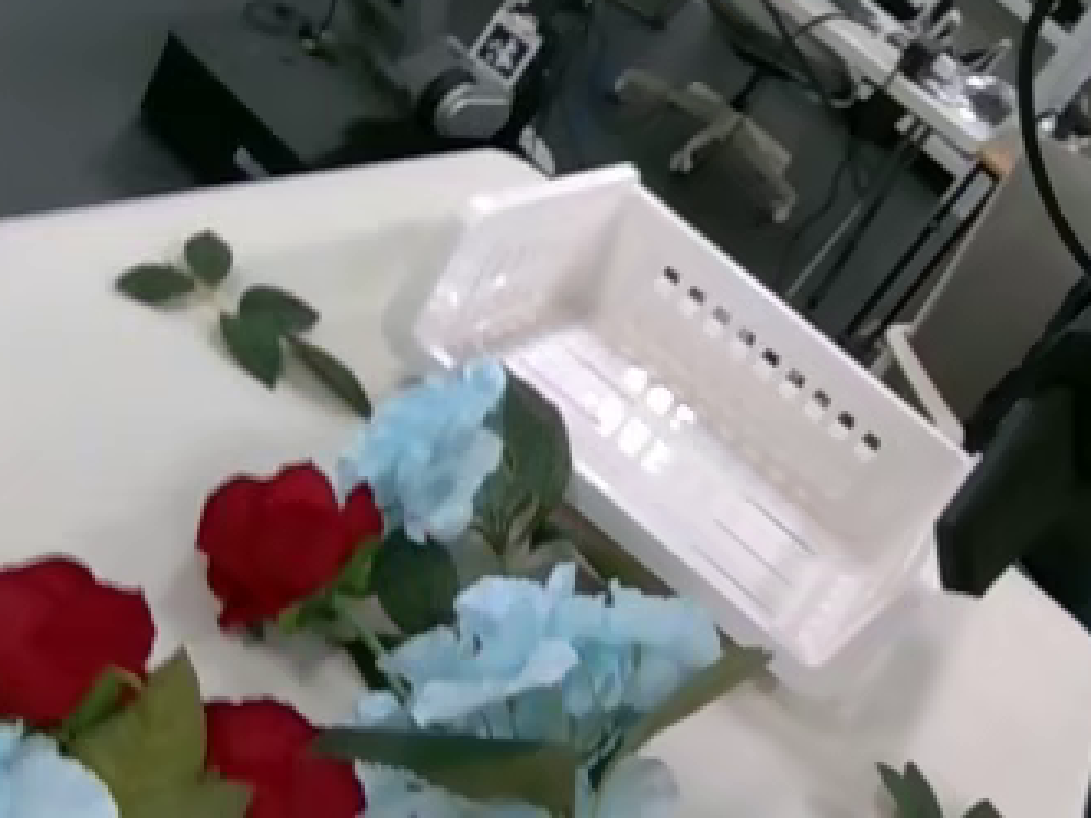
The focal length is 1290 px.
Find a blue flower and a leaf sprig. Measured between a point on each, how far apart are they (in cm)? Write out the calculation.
Blue flower: at (425, 461), depth ~ 63.2 cm
Leaf sprig: at (261, 330), depth ~ 75.0 cm
Difference in the image plane ~ 14.9 cm
Depth difference = 75.0 - 63.2 = 11.8 cm
Total distance = sqrt(difference in the image plane**2 + depth difference**2) = sqrt(14.9**2 + 11.8**2) = 19.0 cm
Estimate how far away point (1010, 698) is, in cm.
98.0
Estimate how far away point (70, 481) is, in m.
0.593
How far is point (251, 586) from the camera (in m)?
0.573
